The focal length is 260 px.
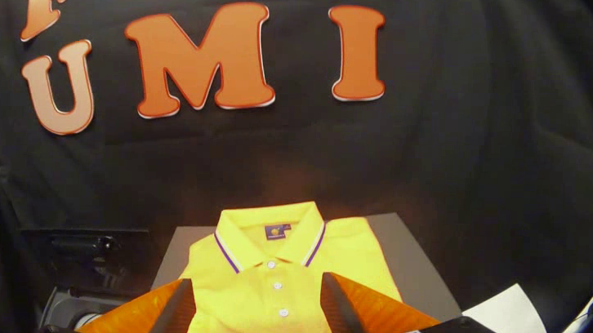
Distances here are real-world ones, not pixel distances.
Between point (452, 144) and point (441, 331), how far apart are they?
99.9 centimetres

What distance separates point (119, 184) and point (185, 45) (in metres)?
0.539

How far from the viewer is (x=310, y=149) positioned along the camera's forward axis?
803 mm

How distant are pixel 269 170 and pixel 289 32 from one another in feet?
1.558

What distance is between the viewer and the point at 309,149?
802 millimetres

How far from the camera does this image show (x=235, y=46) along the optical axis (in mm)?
630

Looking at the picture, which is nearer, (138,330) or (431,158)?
(138,330)

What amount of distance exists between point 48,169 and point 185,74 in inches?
25.08

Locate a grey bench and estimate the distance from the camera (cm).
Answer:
(421, 264), 30.6 cm

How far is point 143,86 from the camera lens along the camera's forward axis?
0.612m

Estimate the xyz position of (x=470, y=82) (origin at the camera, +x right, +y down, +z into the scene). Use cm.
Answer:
(68.5, -36.1, 79.3)

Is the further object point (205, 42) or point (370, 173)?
point (370, 173)

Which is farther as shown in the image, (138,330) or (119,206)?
(119,206)

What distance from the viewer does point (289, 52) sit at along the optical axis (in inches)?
26.34

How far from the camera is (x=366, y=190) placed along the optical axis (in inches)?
35.77

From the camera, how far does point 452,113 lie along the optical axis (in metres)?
0.832

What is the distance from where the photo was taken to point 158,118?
661mm

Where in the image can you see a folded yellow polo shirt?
(269,303)

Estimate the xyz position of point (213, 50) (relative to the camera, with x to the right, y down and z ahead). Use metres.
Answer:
(-0.212, -0.363, 0.620)
